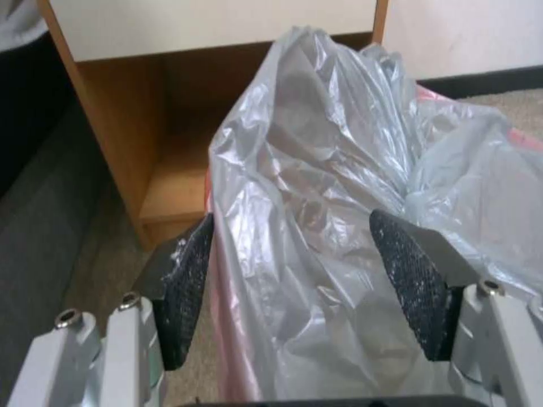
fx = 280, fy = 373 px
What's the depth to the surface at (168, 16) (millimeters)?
320 millimeters
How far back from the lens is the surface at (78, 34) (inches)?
12.7 inches
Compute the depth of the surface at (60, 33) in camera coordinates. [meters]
0.321 meters
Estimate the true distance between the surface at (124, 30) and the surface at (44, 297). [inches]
13.6 inches
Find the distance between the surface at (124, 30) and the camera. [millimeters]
324 millimeters
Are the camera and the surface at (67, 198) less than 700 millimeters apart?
yes
